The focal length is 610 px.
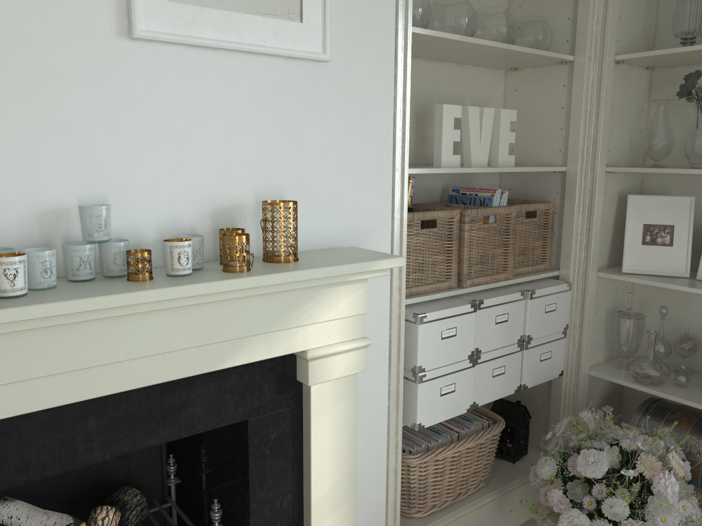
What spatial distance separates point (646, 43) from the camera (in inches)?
95.0

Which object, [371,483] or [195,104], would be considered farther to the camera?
[371,483]

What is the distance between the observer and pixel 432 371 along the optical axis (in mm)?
1916

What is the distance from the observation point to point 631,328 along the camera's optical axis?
7.89ft

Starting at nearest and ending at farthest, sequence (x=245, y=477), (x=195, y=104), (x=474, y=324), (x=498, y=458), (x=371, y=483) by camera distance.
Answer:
(x=195, y=104) → (x=245, y=477) → (x=371, y=483) → (x=474, y=324) → (x=498, y=458)

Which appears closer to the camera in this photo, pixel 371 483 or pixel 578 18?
pixel 371 483

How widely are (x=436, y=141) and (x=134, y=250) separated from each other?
1.17 metres

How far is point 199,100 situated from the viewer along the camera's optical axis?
1356 mm

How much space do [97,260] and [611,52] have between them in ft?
6.32

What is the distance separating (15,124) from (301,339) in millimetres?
734

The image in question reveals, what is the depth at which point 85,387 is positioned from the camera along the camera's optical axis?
1.13 meters

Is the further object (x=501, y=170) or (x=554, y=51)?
(x=554, y=51)

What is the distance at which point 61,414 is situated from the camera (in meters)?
1.16

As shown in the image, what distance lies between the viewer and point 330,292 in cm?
144

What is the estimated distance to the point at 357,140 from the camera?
164 centimetres

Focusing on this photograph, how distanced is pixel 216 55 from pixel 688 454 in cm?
205

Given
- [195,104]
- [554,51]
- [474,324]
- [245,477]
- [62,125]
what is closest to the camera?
[62,125]

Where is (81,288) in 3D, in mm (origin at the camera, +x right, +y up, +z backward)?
(-495, -47, -1118)

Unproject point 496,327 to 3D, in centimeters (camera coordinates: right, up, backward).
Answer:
(50, -22, -211)

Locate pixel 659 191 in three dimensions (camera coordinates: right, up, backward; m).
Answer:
(1.27, 0.29, -2.50)

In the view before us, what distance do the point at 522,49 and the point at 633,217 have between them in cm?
81

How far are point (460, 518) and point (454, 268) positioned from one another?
892mm

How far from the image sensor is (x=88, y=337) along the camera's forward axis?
111 cm
